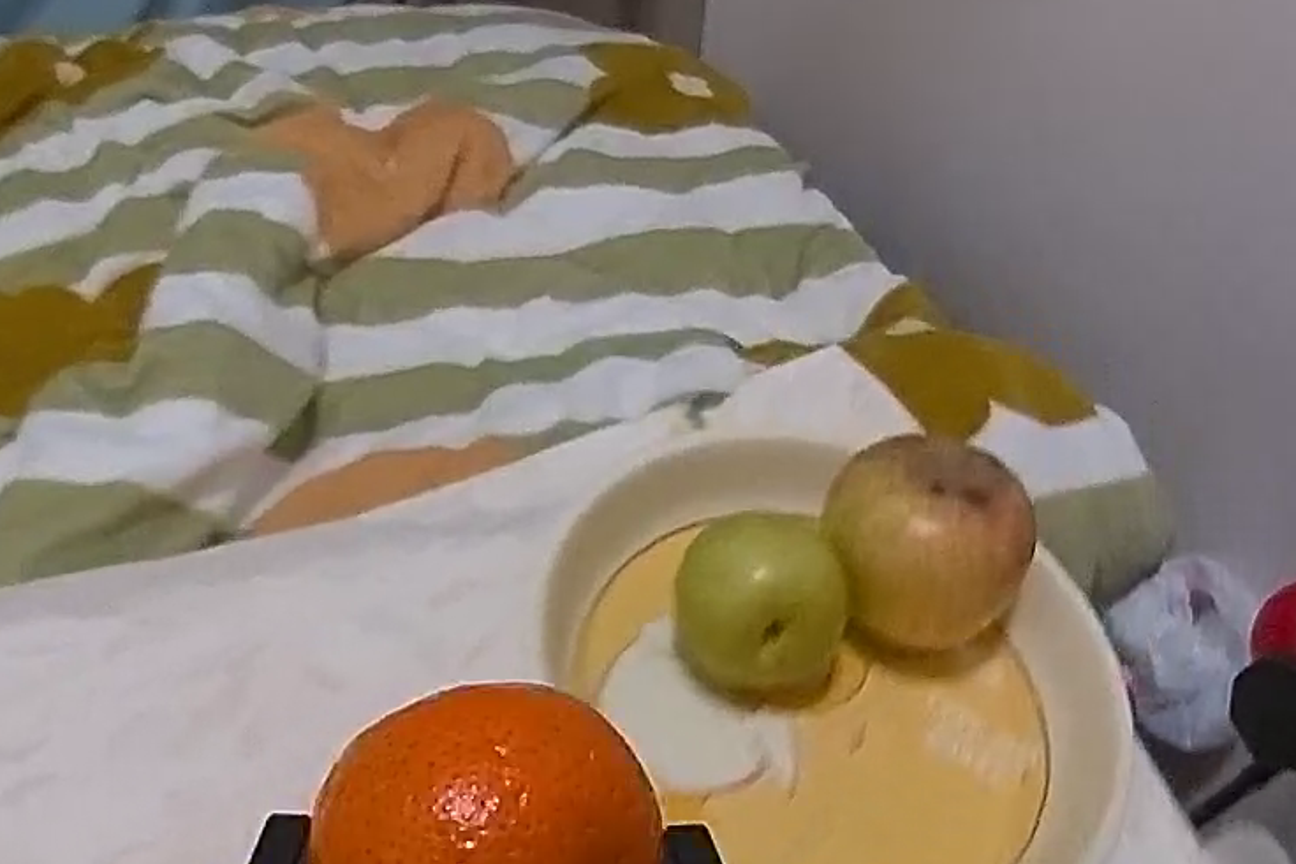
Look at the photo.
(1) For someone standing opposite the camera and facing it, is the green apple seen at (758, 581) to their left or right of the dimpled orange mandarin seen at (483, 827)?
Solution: left
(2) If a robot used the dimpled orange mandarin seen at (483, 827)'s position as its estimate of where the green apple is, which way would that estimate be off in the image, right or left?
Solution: left
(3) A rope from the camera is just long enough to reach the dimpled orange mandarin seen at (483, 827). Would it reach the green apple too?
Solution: no
